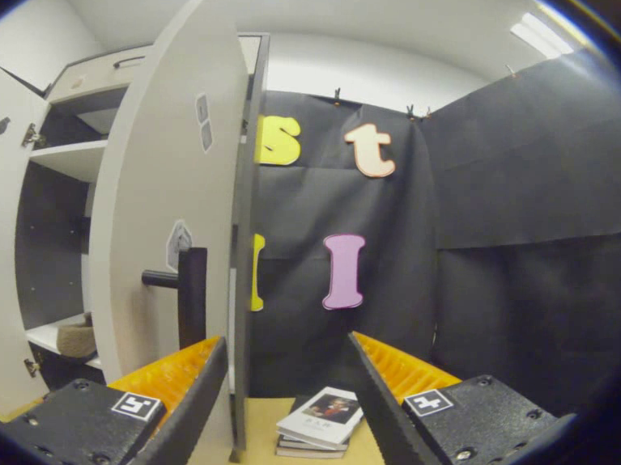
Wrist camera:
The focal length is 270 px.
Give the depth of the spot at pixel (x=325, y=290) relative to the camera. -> 34.9 in
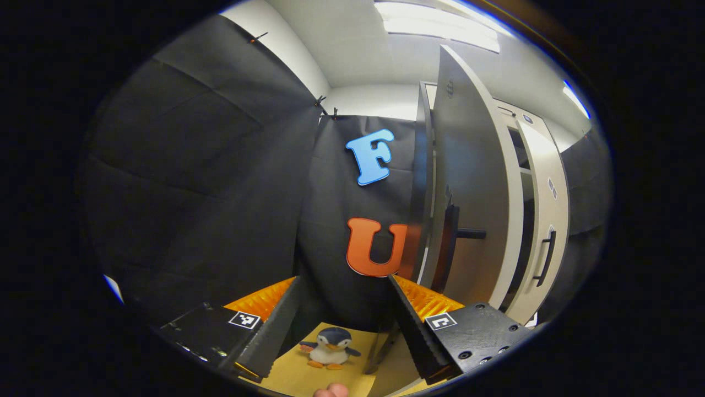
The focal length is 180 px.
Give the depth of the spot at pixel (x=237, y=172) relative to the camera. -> 21.0 in
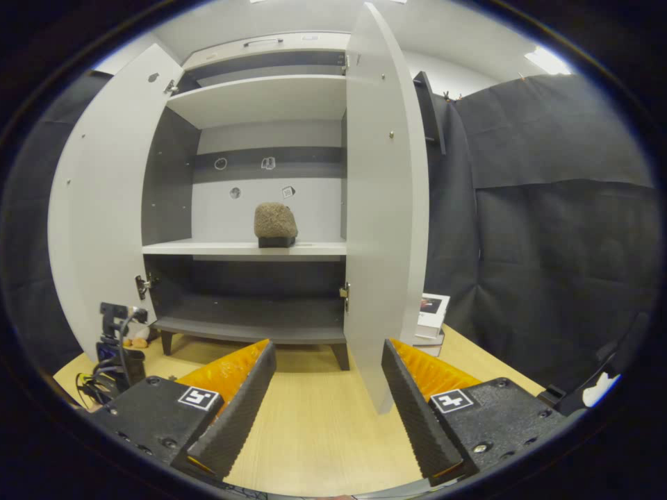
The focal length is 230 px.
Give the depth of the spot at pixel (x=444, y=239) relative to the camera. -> 38.5 in
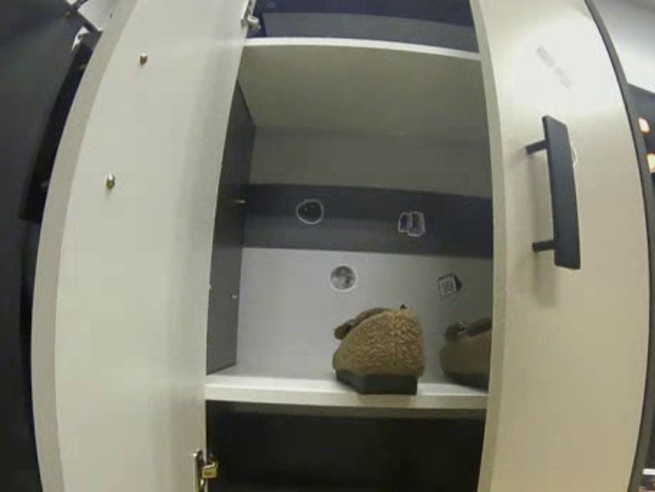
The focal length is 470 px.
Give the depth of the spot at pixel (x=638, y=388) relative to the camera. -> 15.1 in
